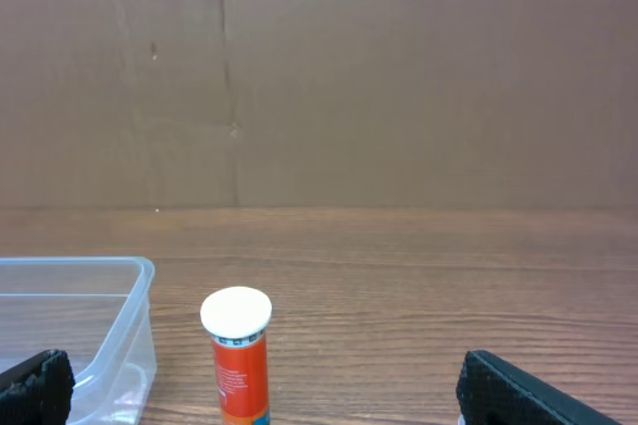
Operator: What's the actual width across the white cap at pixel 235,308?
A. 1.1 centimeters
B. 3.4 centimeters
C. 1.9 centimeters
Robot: B
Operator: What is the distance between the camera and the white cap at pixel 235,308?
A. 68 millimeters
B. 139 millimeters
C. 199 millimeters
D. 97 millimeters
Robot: C
